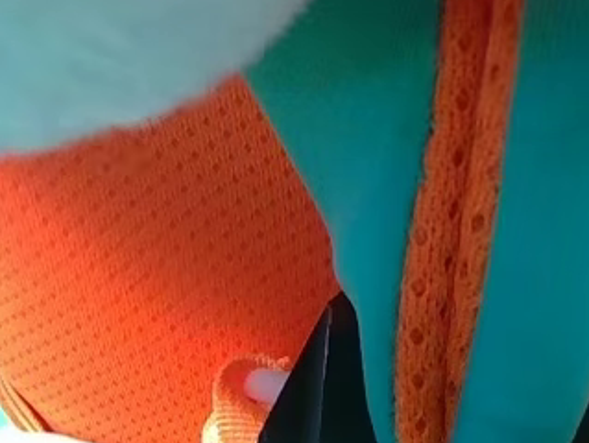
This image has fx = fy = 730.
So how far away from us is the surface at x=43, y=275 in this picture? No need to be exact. 14 cm
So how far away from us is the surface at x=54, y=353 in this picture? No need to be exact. 15 cm
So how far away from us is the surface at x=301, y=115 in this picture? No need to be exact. 8 cm
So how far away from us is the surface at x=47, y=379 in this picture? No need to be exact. 16 cm
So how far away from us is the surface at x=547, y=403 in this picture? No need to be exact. 8 cm
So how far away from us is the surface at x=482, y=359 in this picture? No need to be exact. 8 cm
